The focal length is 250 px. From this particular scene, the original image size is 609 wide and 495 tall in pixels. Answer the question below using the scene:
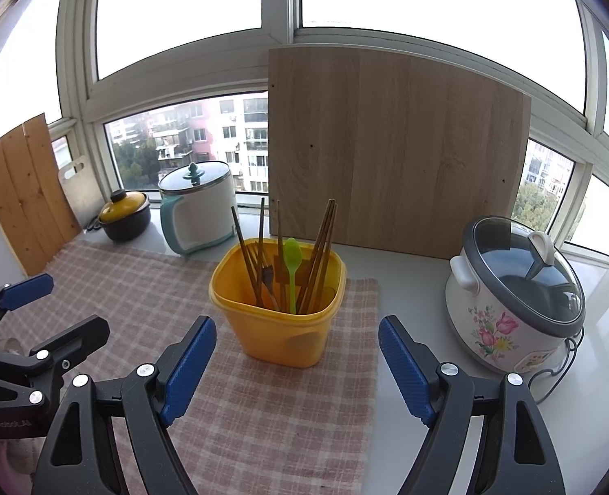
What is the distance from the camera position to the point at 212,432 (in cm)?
23.8

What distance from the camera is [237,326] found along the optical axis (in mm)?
268

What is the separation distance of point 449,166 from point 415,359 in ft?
1.486

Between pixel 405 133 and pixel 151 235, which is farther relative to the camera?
pixel 151 235

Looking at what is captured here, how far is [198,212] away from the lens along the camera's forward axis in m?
0.468

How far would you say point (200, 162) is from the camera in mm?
559

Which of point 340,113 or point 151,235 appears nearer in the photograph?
point 340,113

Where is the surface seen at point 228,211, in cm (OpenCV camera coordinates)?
(-16.5, -7.8, 52.3)

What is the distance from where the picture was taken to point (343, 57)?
1.170ft

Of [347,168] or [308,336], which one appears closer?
[308,336]

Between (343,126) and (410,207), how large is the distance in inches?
8.11

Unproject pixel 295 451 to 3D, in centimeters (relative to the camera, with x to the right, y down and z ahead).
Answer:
(-0.9, 24.2, 22.6)

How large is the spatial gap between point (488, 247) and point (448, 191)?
14.0 cm

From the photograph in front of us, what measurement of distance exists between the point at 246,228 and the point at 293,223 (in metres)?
0.125

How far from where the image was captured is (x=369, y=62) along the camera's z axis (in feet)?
1.156

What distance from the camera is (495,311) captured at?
0.248 metres

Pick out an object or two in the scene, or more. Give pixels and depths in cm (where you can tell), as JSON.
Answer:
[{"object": "glass lid", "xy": [514, 299]}, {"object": "yellow lid", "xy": [122, 205], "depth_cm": 52.0}, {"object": "pink checked cloth", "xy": [147, 290], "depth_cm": 42.3}, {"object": "yellow plastic tub", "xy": [279, 319], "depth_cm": 22.7}, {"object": "pale wooden board", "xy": [392, 144], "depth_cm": 42.0}]

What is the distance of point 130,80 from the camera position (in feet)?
1.444
